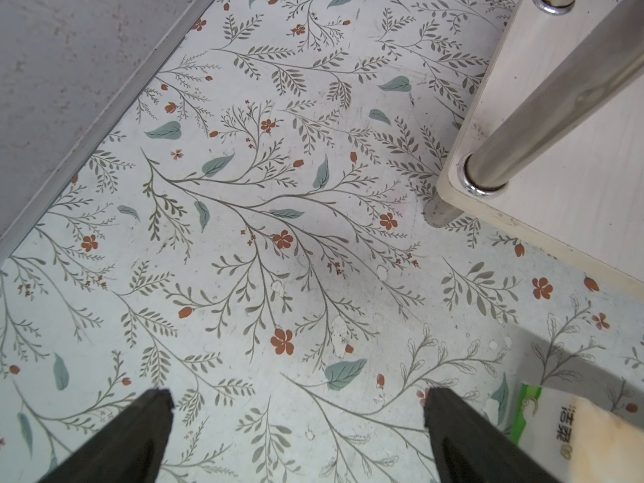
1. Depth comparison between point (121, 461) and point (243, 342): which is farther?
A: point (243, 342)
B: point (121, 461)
A: point (243, 342)
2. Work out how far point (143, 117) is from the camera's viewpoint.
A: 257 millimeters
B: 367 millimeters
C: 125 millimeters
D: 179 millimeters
A: 257 millimeters
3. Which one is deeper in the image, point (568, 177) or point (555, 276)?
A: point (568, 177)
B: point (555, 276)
B: point (555, 276)
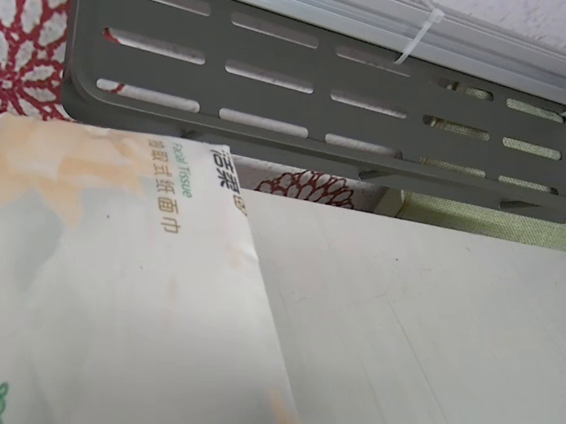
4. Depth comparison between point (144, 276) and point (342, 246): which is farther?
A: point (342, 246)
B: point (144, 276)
A: point (342, 246)
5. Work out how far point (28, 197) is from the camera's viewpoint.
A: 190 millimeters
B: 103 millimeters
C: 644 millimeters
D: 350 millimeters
B: 103 millimeters
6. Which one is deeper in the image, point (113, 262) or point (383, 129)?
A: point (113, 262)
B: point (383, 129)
B: point (383, 129)
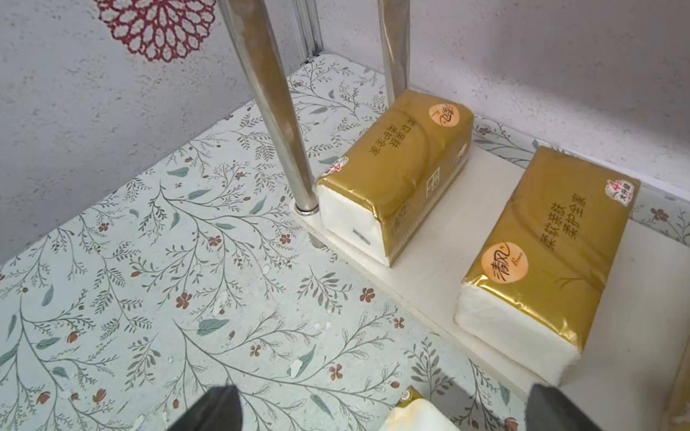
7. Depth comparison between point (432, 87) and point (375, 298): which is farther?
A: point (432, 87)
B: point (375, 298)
A: point (432, 87)
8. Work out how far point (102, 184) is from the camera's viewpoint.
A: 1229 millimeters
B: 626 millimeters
B: 626 millimeters
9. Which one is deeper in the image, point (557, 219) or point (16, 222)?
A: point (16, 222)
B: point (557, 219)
A: point (16, 222)
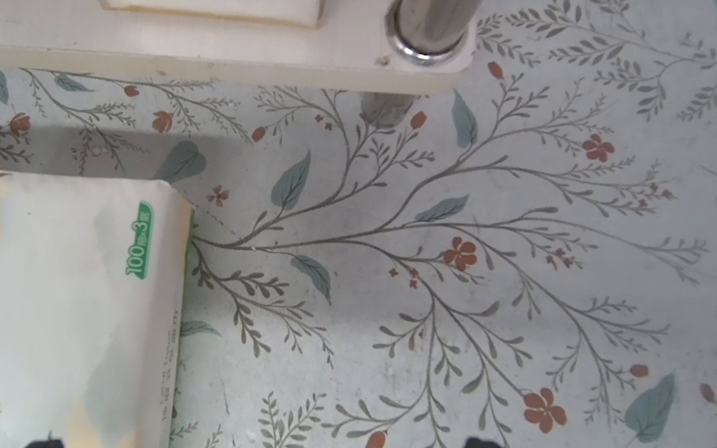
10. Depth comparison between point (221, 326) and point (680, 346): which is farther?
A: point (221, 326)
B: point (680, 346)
B: point (680, 346)
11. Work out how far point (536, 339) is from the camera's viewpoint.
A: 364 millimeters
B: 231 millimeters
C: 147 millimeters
B: 231 millimeters
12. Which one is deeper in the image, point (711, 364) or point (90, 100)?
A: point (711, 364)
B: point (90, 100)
A: point (711, 364)
